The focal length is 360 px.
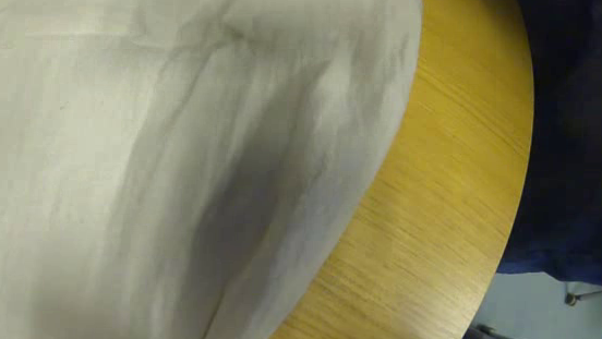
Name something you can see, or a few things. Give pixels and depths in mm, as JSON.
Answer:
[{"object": "trousers", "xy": [144, 162], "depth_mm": 125}, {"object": "table", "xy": [429, 217], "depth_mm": 149}]

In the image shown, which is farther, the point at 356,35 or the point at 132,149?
the point at 356,35

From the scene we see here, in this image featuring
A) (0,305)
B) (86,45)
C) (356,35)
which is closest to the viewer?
(0,305)

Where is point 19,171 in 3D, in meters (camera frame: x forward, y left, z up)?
(0.110, 0.113, 0.007)

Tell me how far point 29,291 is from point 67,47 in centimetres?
12.7

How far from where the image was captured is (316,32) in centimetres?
15.7

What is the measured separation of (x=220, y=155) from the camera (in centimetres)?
13.3

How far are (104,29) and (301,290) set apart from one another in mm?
158

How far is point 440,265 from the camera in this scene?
0.478 ft

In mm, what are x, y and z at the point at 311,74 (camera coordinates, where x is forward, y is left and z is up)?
(151, -7, 48)

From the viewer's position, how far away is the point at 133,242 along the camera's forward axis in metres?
0.117

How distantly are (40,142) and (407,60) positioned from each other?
174mm

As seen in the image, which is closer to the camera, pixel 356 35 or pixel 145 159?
pixel 145 159

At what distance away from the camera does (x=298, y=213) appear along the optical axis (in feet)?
0.438

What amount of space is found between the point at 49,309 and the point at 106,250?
3.9 cm

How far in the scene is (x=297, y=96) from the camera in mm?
146

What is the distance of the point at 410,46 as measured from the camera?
0.170 m

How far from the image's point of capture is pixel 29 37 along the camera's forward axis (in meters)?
0.124
